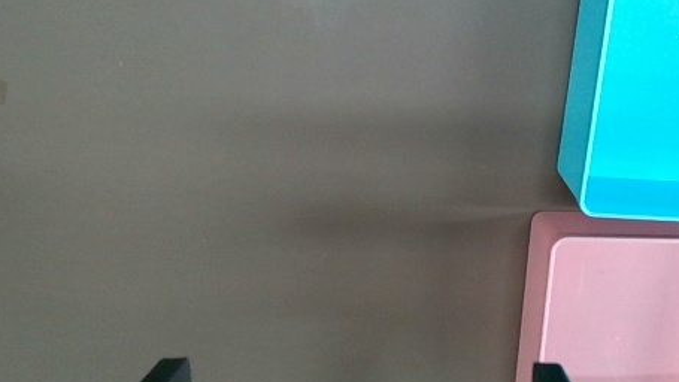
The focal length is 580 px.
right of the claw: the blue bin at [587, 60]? yes
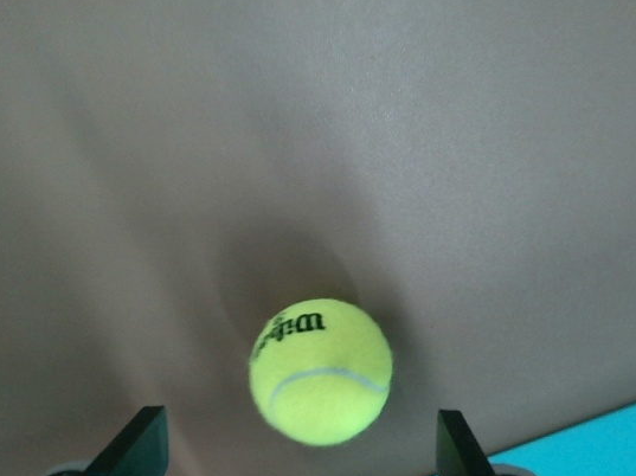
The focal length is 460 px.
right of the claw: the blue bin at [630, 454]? yes
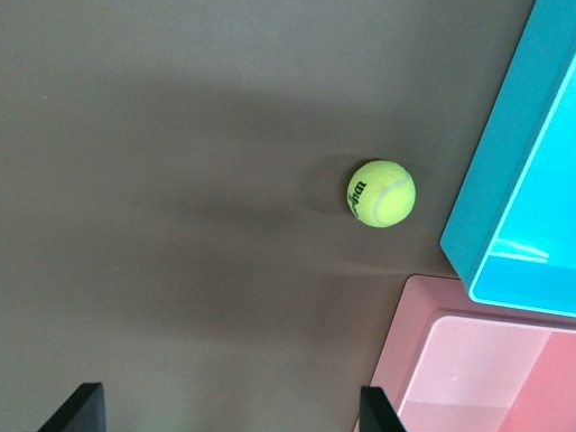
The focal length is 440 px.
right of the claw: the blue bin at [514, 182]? yes
